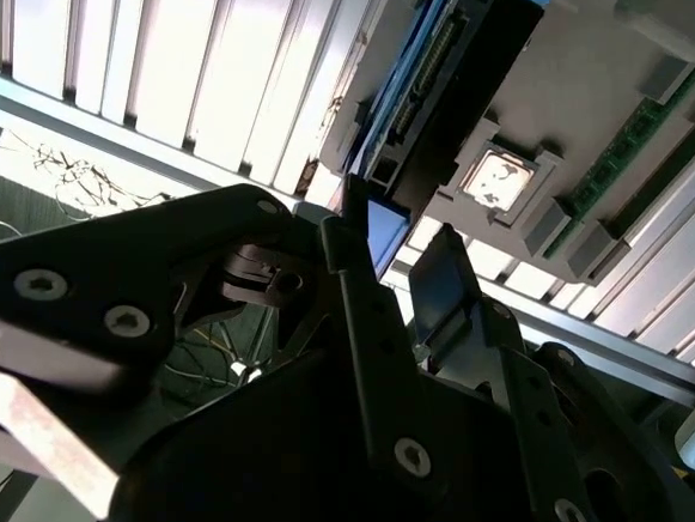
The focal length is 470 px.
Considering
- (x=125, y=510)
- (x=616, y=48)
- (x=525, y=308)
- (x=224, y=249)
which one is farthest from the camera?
(x=525, y=308)

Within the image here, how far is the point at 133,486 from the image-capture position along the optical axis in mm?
56

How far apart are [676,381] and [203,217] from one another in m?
0.436

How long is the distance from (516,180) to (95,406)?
0.270 meters

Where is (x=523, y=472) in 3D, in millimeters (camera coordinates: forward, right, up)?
(73, 28, -33)

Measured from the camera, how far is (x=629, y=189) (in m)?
0.294

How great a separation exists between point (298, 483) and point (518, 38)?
0.118m

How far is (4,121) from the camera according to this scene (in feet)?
1.036

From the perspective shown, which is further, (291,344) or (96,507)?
(291,344)

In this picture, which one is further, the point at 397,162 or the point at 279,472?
the point at 397,162

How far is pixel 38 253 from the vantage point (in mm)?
71

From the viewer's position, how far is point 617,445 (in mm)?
100

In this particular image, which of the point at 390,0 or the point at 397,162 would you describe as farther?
the point at 390,0

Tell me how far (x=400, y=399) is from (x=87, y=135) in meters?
0.323

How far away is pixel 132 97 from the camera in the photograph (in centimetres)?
30.1

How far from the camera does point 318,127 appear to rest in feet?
0.993

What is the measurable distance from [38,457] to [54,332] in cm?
2.0

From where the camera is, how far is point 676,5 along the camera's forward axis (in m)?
0.126

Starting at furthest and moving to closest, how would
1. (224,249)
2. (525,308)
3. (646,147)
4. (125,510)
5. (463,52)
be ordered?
(525,308), (646,147), (463,52), (224,249), (125,510)

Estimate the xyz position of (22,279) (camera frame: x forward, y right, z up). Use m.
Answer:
(0.066, -0.045, -0.003)

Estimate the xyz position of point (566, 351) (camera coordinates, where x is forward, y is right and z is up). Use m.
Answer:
(0.122, 0.057, -0.024)

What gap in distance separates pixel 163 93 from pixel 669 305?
38.7 cm

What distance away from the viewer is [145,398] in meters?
0.070
